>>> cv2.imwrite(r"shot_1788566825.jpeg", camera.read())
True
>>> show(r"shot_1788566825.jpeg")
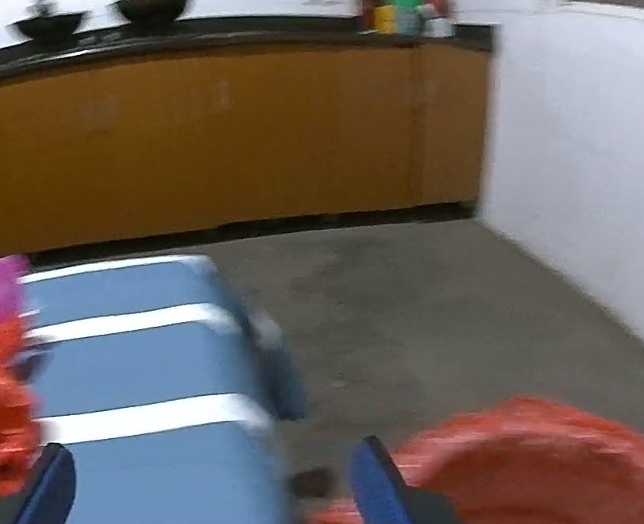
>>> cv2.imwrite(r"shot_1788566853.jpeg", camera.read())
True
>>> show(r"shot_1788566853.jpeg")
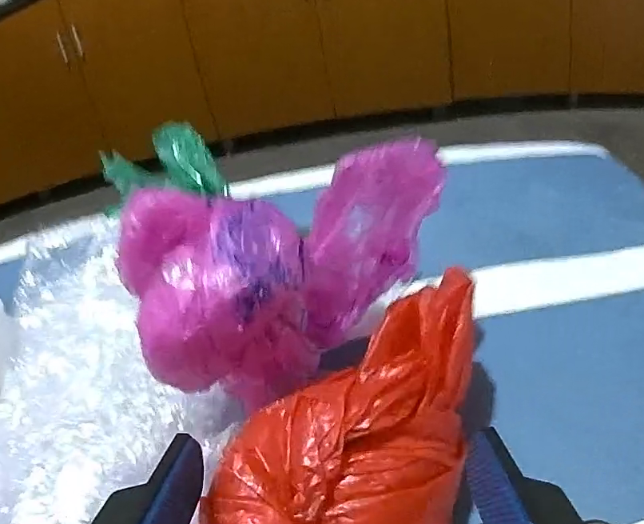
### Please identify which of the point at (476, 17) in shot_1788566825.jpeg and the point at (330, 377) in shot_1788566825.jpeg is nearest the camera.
The point at (330, 377) in shot_1788566825.jpeg.

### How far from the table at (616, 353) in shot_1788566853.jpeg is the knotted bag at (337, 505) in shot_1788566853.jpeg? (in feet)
~0.5 ft.

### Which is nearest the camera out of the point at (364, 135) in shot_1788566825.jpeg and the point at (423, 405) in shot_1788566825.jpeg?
The point at (423, 405) in shot_1788566825.jpeg.

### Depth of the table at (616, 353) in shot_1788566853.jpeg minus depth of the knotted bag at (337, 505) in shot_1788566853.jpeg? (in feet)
~0.2 ft.

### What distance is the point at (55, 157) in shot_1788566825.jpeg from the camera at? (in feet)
~4.9 ft.

